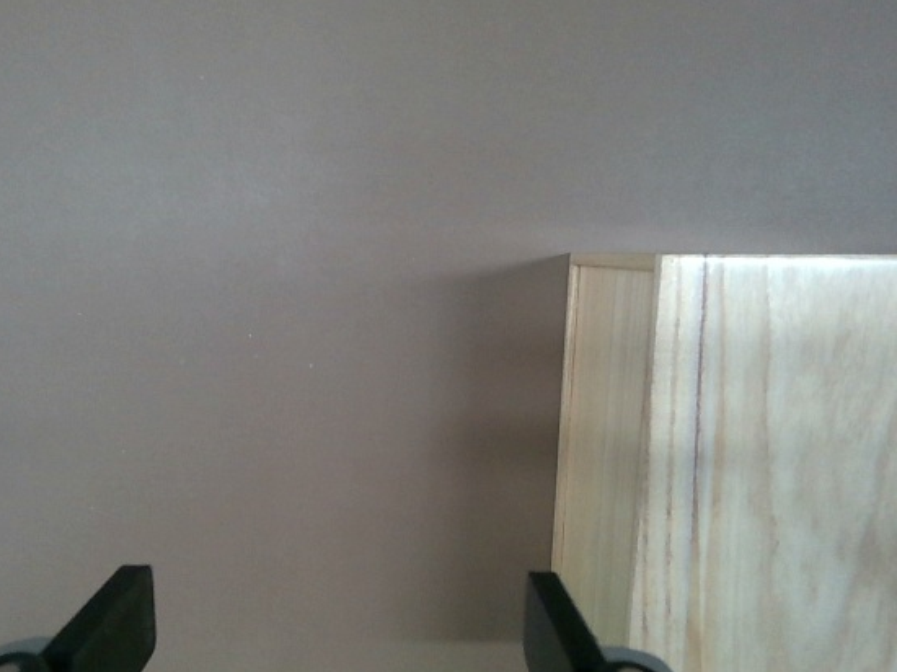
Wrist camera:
fingertip-to-wooden box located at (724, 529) distance (centimeters) ... 36.1
